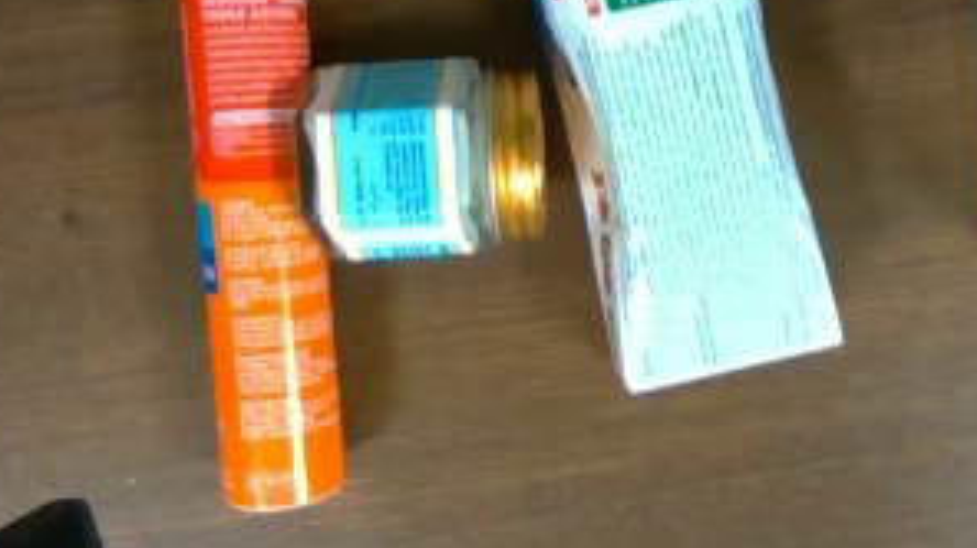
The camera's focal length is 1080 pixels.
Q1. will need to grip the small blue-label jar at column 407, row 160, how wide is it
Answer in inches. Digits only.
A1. 2.0

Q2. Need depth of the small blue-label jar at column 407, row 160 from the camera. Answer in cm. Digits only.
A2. 22.5

